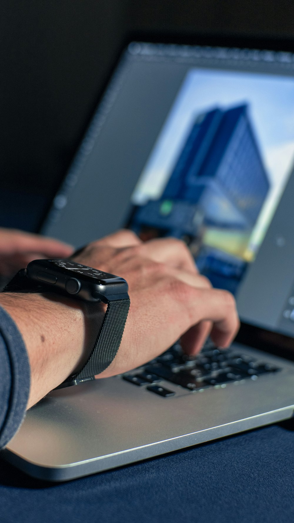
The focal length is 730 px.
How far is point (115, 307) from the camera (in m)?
0.282
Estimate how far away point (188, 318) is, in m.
0.322
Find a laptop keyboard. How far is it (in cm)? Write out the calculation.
Pixel: (197, 370)
Endpoints: (122, 376), (275, 366)
Size in the image = sqrt((275 - 122)^2 + (376 - 366)^2) = 153 px
Physical size: about 6.9 cm
Depth = focal length * physical size / size in the image = 730 * 6.9 / 153 = 32.9 cm
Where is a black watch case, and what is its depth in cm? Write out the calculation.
Pixel: (76, 280)
Endpoints: (26, 268), (126, 292)
Size in the image = sqrt((126 - 26)^2 + (292 - 268)^2) = 103 px
Physical size: about 4.1 cm
Depth = focal length * physical size / size in the image = 730 * 4.1 / 103 = 29.1 cm
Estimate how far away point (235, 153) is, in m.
0.423
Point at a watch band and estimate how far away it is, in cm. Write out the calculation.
Pixel: (106, 340)
Endpoints: (83, 378), (127, 298)
Size in the image = sqrt((127 - 83)^2 + (378 - 298)^2) = 91 px
Physical size: about 3.5 cm
Depth = focal length * physical size / size in the image = 730 * 3.5 / 91 = 28.1 cm
